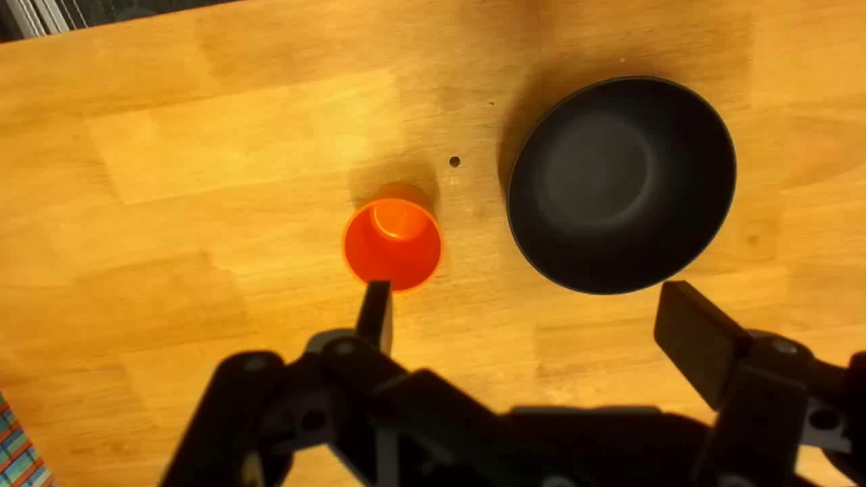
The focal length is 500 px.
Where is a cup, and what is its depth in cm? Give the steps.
Position in the image: (392, 235)
Edges: (362, 206), (431, 275)
Size in pixels = √((431 - 362)² + (275 - 206)²) = 98 px
Actual size ≈ 8.7 cm
Distance = focal length · actual size / size in pixels = 500 · 8.7 / 98 = 44.4 cm
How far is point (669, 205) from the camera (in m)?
0.424
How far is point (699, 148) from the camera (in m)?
0.387
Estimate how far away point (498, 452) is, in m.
0.074
